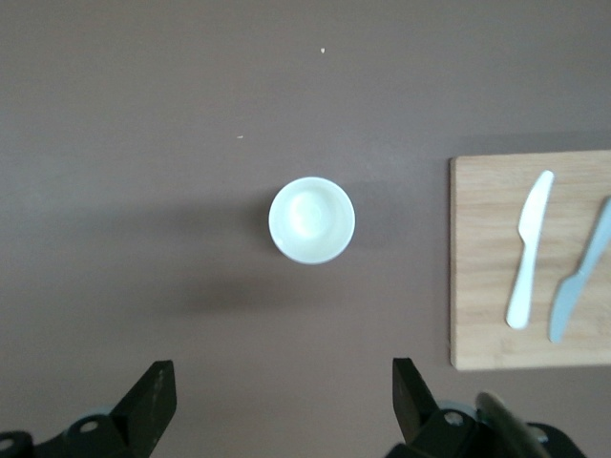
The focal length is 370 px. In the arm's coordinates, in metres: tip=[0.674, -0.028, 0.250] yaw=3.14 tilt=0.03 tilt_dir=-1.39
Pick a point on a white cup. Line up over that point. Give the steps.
White cup: at (310, 212)
Where the gripper would land: (297, 265)
Gap right in the image ≈ 0.015 m
Gap up in the image ≈ 0.059 m
Image right, in the arm's axes = (cos(yaw), sin(yaw)) = (cos(3.14), sin(3.14)) = (-1.000, 0.002)
Image up, in the arm's axes = (-sin(yaw), cos(yaw)) = (-0.002, -1.000)
Move = gap right × image right + gap up × image up = 0.015 × (-1.000, 0.002) + 0.059 × (-0.002, -1.000) = (-0.015, -0.059) m
Goal = tip + move = (0.674, -0.028) + (-0.015, -0.059) = (0.659, -0.087) m
Distance to move = √((-0.015)² + (-0.059)²) = 0.061 m
Lined up before moving (within 0.02 m)? 0.061 ≥ 0.02, so no
